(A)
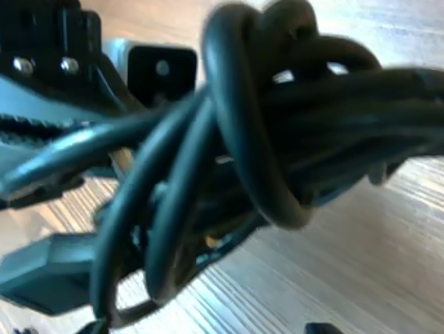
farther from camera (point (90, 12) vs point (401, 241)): point (401, 241)
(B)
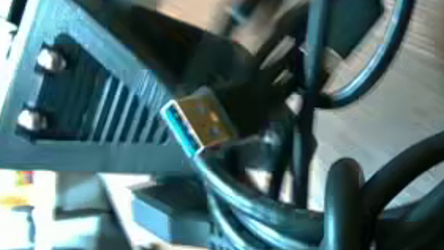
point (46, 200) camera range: 2.243 m
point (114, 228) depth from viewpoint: 2.653 m
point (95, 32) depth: 0.165 m
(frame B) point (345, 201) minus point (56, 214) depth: -2.401 m
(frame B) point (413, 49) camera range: 0.257 m
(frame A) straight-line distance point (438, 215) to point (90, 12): 0.230 m
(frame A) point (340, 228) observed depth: 0.297 m
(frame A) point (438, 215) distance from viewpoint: 0.261 m
